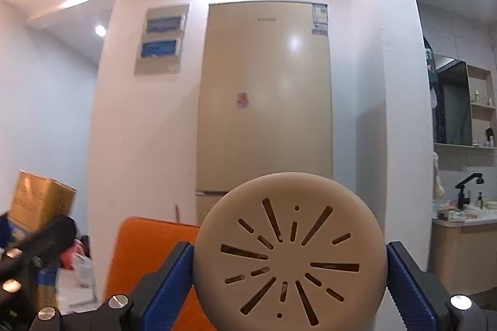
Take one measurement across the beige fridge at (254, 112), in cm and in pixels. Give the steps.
Real size: about 51.7 cm
Endpoints: (197, 112), (332, 112)
Size in pixels = 332 - 197 = 135 px
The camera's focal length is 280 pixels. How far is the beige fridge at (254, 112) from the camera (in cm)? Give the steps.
Distance from the camera = focal length * real size / size in pixels = 280 * 51.7 / 135 = 107.2 cm
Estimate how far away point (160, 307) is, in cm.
7.5
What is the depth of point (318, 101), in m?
1.05
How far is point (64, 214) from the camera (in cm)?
12.1
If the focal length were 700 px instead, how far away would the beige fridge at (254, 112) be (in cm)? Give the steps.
Distance from the camera = focal length * real size / size in pixels = 700 * 51.7 / 135 = 268.1 cm
